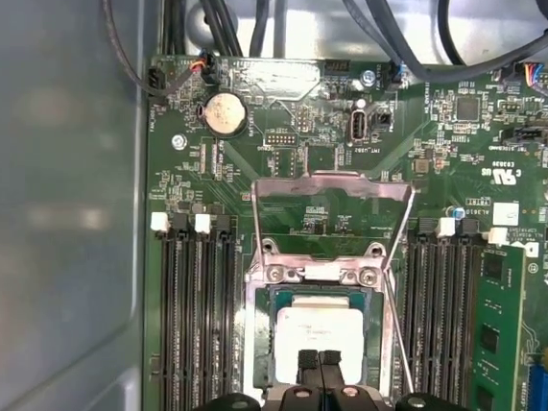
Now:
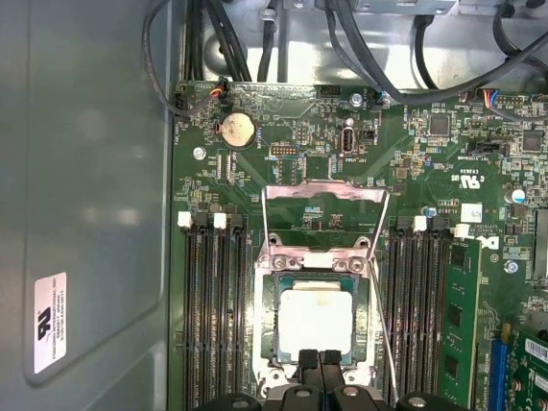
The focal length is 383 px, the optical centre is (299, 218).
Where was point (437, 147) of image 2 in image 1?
[464, 135]
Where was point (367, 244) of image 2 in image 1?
[380, 251]
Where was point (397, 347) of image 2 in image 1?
[417, 374]
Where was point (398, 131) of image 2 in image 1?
[418, 115]
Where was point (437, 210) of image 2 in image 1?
[465, 211]
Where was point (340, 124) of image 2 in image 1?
[348, 107]
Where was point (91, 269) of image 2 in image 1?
[18, 290]
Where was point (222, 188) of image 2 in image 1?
[206, 184]
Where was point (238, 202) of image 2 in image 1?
[226, 200]
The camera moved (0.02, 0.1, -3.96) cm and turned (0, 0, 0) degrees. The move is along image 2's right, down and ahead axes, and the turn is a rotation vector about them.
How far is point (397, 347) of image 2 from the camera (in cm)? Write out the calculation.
Same point in image 1: (417, 374)
Lens distortion: small
With the camera's turn undone = (417, 374) rotated by (0, 0, 0) degrees = (417, 374)
Parallax in y = 374 - 347 = 27 px
Pixels from centre = 374 - 218 = 156 px
Depth = (focal length * move down - pixels from centre * move ahead) / parallax = (383 * 0.1 - 156 * (-3.96)) / 27 = (38.3 - (-617.76)) / 27 = 656.06 / 27 = 24.3 cm
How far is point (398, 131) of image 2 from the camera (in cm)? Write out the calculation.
Same point in image 1: (418, 115)
Lens distortion: small
With the camera's turn undone = (418, 115) rotated by (0, 0, 0) degrees = (418, 115)
Parallax in x = 418 - 398 = 20 px
Pixels from centre = 418 - 299 = 119 px
Depth = (focal length * move right - pixels from centre * move ahead) / parallax = (383 * 0.02 - 119 * (-3.96)) / 20 = (7.66 - (-471.24)) / 20 = 478.9 / 20 = 23.9 cm
